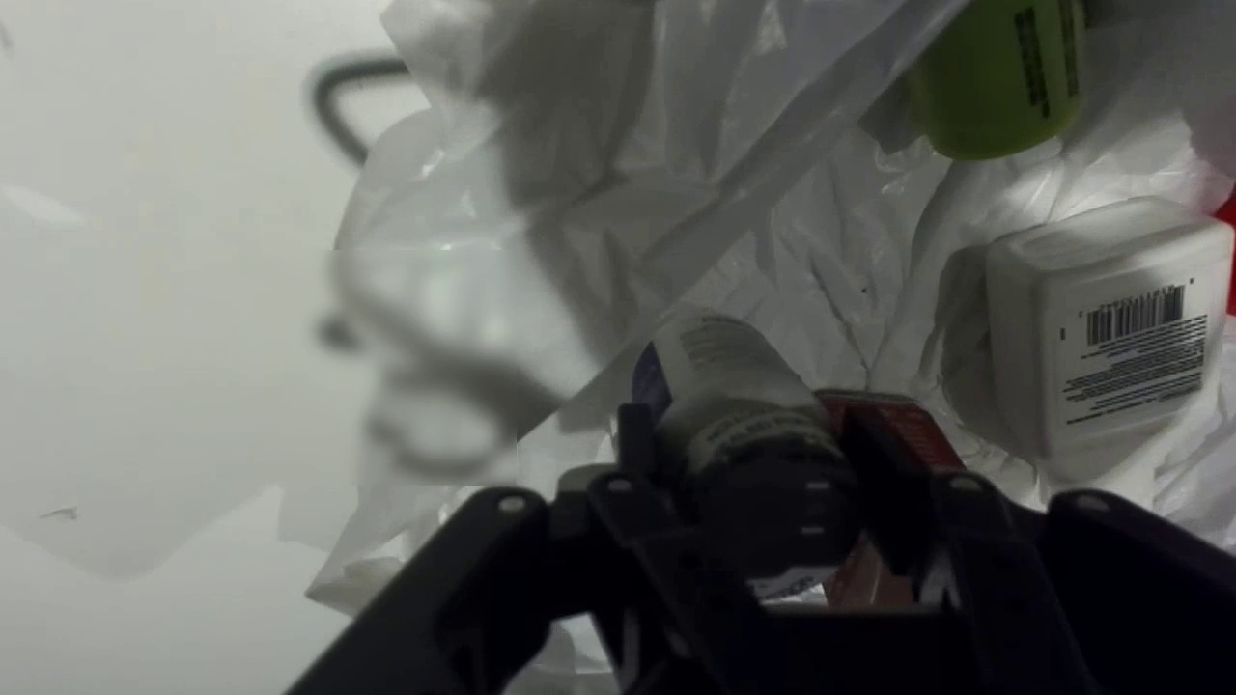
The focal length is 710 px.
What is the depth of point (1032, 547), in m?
0.101
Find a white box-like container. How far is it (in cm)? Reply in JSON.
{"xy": [1109, 278], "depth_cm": 19.9}
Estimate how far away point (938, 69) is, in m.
0.172
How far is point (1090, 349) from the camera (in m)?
0.210
